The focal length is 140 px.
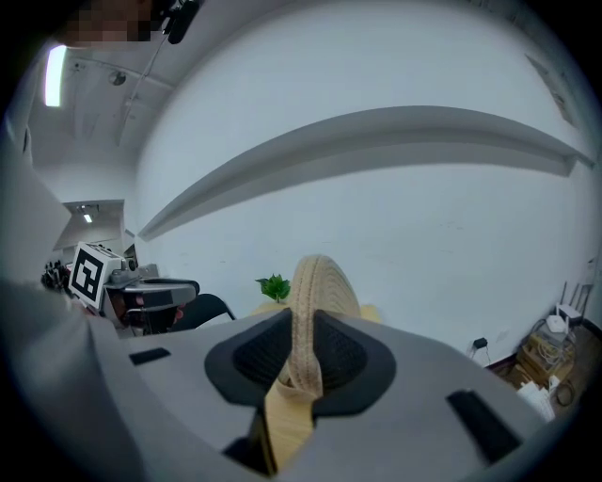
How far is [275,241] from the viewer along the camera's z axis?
0.724 meters

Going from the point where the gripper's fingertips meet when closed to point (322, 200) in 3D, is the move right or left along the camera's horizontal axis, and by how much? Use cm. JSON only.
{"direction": "right", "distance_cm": 8.7}

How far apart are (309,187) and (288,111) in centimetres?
33.1

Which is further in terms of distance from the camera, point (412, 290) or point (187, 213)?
point (187, 213)

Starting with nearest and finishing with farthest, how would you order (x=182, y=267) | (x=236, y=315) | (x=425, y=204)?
1. (x=425, y=204)
2. (x=236, y=315)
3. (x=182, y=267)

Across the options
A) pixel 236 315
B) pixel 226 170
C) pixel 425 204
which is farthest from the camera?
pixel 236 315

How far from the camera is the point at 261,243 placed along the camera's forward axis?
75.7 cm

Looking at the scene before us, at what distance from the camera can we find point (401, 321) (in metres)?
0.548

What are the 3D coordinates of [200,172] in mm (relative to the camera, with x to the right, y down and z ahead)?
(-578, -379, 651)

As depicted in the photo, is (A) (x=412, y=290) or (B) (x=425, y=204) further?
(A) (x=412, y=290)

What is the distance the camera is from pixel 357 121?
16.29 inches

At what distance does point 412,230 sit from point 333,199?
354 mm

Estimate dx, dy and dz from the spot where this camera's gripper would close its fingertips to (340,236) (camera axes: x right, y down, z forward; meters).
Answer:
(0.166, -0.069, 0.497)

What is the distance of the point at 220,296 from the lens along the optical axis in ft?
3.205

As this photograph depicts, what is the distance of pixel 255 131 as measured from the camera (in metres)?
0.500

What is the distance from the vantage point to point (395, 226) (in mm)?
519

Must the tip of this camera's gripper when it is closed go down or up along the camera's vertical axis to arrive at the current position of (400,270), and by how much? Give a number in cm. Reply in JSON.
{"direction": "down", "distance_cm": 7.5}

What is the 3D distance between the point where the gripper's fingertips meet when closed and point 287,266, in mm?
623

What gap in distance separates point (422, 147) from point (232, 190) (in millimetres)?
995

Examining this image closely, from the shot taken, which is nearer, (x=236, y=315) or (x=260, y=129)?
(x=260, y=129)

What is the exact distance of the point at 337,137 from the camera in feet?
1.708

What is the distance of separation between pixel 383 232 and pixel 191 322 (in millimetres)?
1186

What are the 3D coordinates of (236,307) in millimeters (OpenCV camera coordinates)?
(-491, 487, 924)

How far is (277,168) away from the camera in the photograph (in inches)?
26.12

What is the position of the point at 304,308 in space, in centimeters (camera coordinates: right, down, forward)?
(0.0, 5.3, 10.4)

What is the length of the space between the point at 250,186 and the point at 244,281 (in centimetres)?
58.0

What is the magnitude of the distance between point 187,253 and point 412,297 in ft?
5.401
